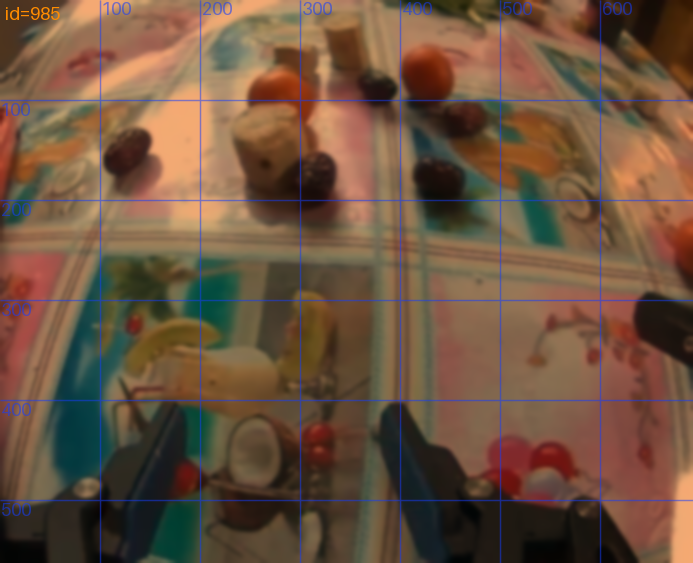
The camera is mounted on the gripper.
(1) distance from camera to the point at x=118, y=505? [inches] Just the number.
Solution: 2.4
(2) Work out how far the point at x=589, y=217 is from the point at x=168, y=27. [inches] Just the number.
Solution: 14.4
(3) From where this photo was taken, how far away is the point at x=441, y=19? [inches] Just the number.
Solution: 12.6
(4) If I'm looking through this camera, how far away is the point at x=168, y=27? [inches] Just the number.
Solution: 11.3
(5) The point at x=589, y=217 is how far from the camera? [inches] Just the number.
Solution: 7.5
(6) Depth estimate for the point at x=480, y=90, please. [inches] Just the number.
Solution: 9.7
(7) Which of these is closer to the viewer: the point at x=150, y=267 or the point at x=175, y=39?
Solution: point at x=150, y=267
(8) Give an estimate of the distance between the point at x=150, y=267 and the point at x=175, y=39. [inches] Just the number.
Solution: 10.0
